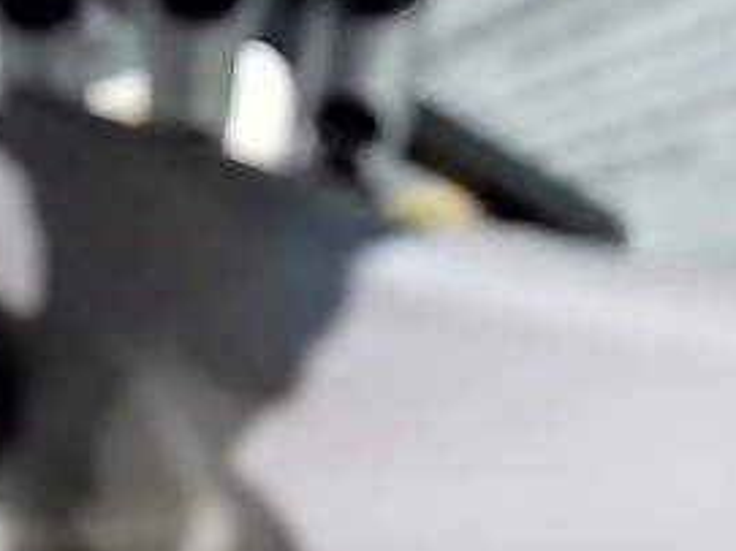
In three-dimensional space, how far apart are pixel column 634, row 329 and pixel column 387, row 63?
[A] 4.8 cm
[B] 18.4 cm
[C] 35.8 cm
[D] 9.4 cm
Answer:
[A]
In three-dimensional space, how far apart are pixel column 66, row 47 and pixel column 631, row 470?
[A] 19.0 cm
[B] 78.0 cm
[C] 9.4 cm
[D] 38.5 cm
Answer:
[C]
In three-dimensional space, how far apart are pixel column 142, row 454 and pixel column 680, row 403?
[A] 6.2 cm
[B] 3.0 cm
Answer:
[A]
What's the depth of pixel column 66, row 47 in this frame?
[A] 4.3 cm
[B] 7.3 cm
[C] 12.5 cm
[D] 2.5 cm
Answer:
[C]
Could you estimate how far pixel column 680, row 403 is from the camera?
[A] 10.7 cm
[B] 6.0 cm
Answer:
[A]
From where this photo was taken, how far away is pixel column 631, row 470?
[A] 10.2 cm
[B] 40.4 cm
[C] 20.3 cm
[D] 80.4 cm
Answer:
[A]
